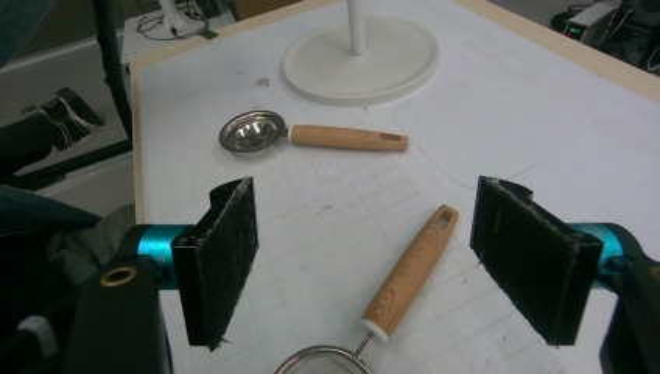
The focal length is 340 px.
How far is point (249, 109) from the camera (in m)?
0.424
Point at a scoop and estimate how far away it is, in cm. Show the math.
Location: (256, 128)
Endpoints: (221, 131), (377, 131)
Apparent span = 377 - 221 = 156 px
Real span ≈ 17.3 cm
Distance = focal length · real span / apparent span = 340 · 17.3 / 156 = 37.7 cm
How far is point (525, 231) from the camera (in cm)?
8.1
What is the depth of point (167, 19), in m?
2.109
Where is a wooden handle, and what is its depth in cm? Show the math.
Location: (394, 296)
Endpoints: (399, 261), (425, 279)
Apparent span = √((425 - 399)² + (279 - 261)²) = 32 px
Real span ≈ 2.1 cm
Distance = focal length · real span / apparent span = 340 · 2.1 / 32 = 22.3 cm
